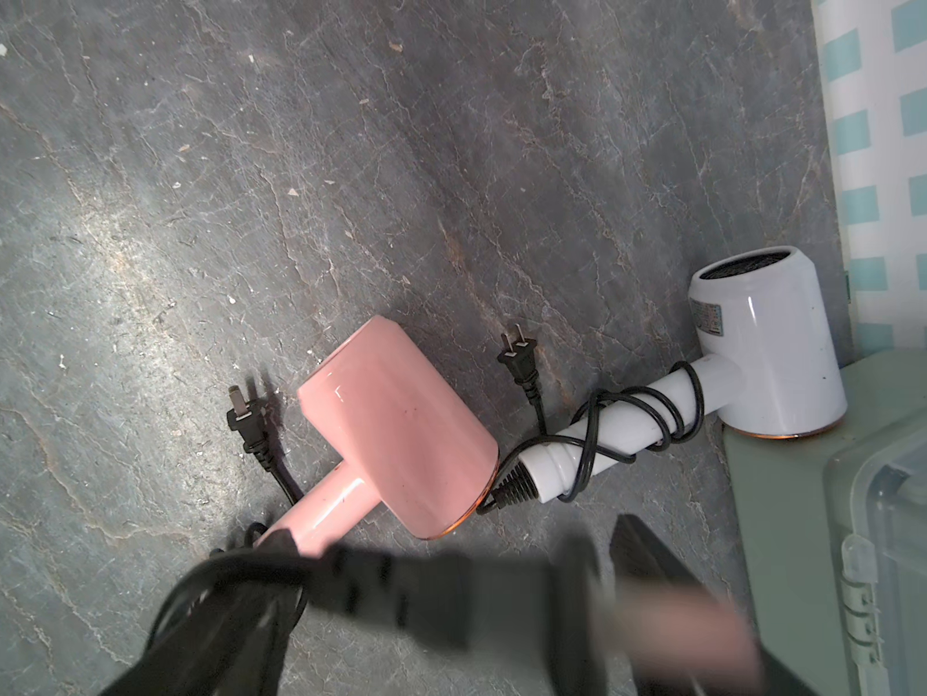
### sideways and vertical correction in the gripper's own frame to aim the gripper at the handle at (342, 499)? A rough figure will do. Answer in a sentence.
The in-plane displacement from the gripper axis to the handle at (342, 499) amounts to 6 centimetres left and 10 centimetres down.

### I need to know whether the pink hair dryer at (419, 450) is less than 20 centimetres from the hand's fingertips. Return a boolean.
True

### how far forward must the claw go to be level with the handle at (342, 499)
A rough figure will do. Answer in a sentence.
Ignoring sideways offset, the handle at (342, 499) is ahead of the fingertips along the gripper's axis by 11 centimetres.

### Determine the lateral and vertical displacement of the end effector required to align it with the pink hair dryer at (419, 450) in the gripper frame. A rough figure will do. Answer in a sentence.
The sideways and vertical offset from the gripper's axis to the pink hair dryer at (419, 450) is 2 centimetres left and 6 centimetres down.

